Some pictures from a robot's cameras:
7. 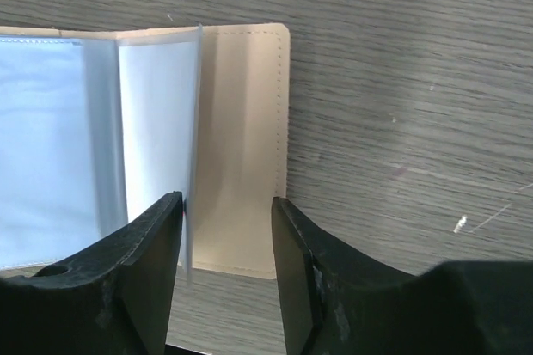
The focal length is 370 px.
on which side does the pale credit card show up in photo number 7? left
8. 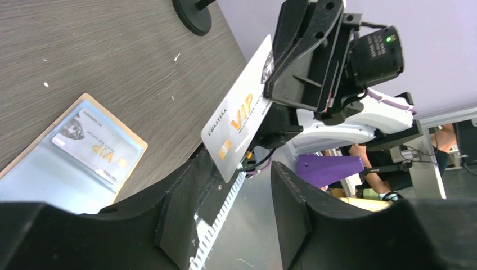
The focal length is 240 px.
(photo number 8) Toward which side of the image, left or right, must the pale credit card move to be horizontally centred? right
